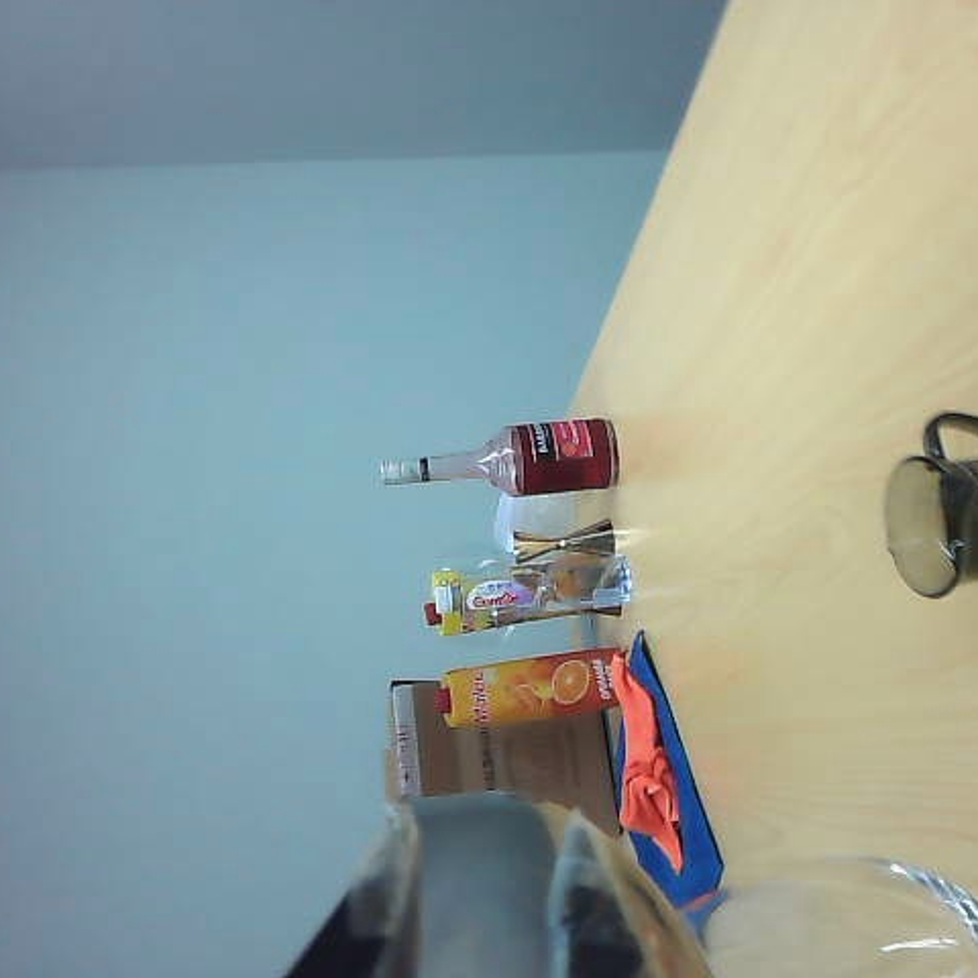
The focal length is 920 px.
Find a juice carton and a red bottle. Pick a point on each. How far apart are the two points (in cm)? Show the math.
Juice carton: pixel (526, 689), depth ≈ 120.9 cm
Red bottle: pixel (526, 457), depth ≈ 113.1 cm
Difference in the image plane ≈ 30.1 cm
Depth difference = 120.9 - 113.1 = 7.8 cm
Total distance = sqrt(difference in the image plane^2 + depth difference^2) = sqrt(30.1^2 + 7.8^2) = 31.1 cm
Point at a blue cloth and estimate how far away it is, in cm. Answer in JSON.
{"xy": [681, 756], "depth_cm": 100.1}
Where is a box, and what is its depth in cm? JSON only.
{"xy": [506, 756], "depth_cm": 132.4}
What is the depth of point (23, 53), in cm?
210.8
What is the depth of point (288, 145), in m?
2.55
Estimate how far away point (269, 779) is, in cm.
212.5
